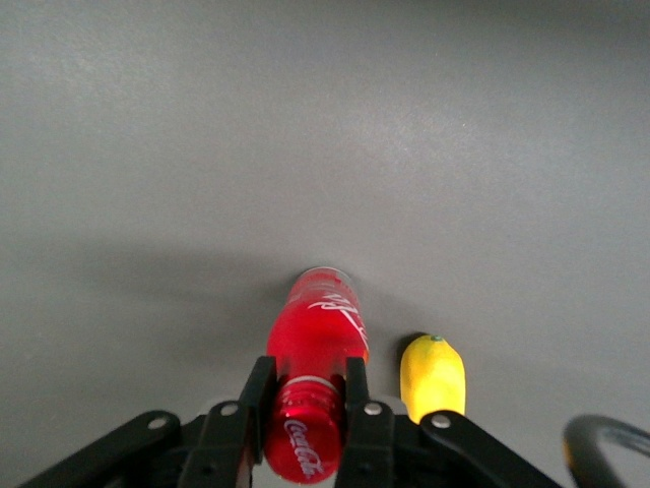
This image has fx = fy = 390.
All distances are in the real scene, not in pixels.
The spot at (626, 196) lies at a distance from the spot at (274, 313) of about 29 cm.
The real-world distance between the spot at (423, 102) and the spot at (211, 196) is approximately 17 cm.
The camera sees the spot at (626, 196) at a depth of 30 cm.
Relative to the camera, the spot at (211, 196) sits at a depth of 30 cm.
